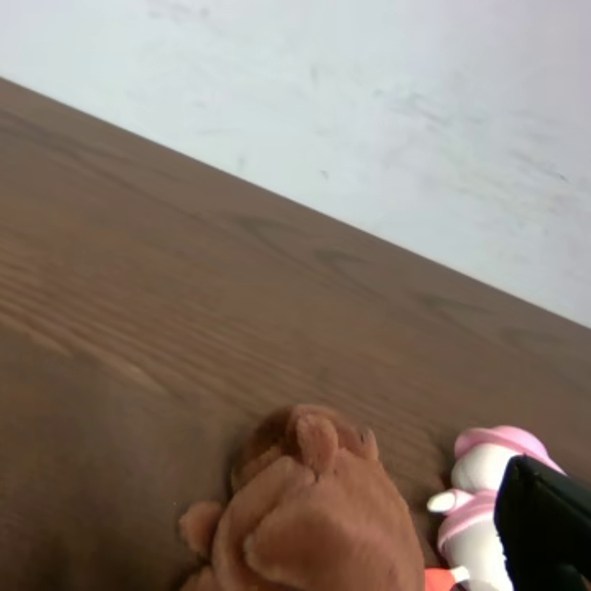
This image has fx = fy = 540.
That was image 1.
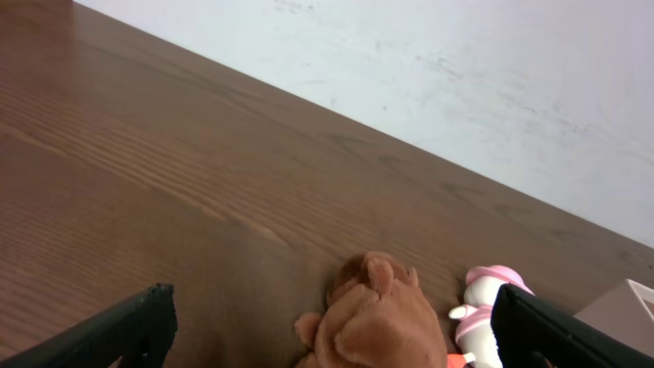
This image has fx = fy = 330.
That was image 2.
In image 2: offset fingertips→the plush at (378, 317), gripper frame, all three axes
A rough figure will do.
Head 1 inch right, 3 inches down and 2 inches forward.
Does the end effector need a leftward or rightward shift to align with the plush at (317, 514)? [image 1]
Right, no doubt.
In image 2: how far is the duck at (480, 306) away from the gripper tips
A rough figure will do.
My estimate: 10 inches.
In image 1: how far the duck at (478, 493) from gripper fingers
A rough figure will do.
It's 10 inches.
